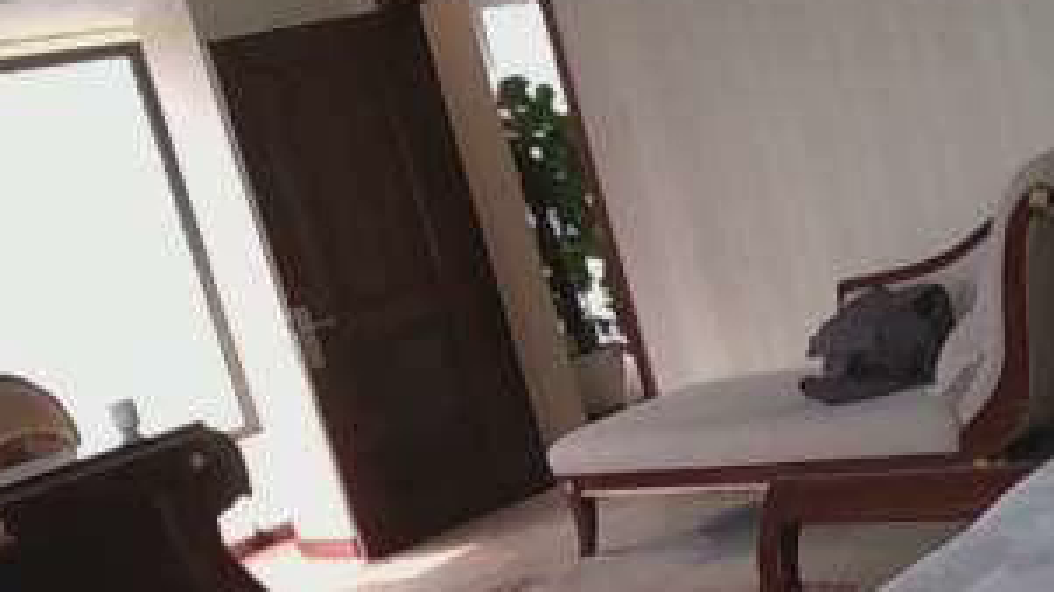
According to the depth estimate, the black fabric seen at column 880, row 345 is 3.5 meters from the camera.
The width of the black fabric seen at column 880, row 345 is 0.4 meters.
